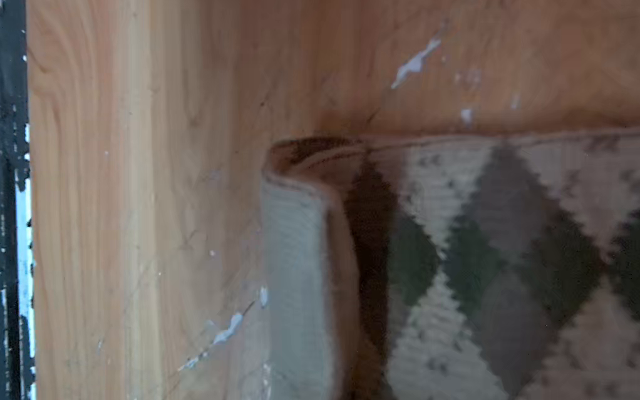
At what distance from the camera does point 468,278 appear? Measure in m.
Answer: 0.075 metres.
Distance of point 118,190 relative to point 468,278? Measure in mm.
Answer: 107 millimetres.
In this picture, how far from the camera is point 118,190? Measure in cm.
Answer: 13.1 centimetres.
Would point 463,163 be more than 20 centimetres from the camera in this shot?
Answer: No.
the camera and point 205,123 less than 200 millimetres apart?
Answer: Yes.
